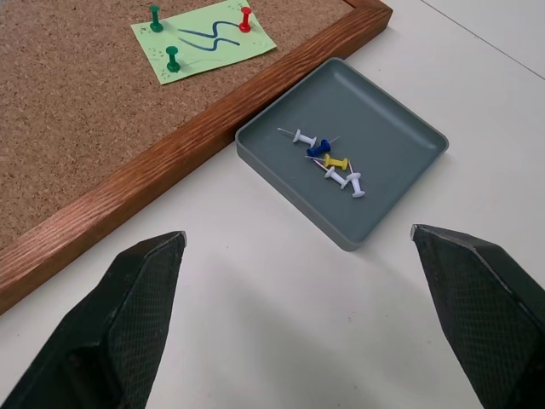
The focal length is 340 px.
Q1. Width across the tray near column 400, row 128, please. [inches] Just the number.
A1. 3.5

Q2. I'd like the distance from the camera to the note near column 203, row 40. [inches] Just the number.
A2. 8.2

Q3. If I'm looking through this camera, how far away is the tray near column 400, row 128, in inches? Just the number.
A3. 8.1

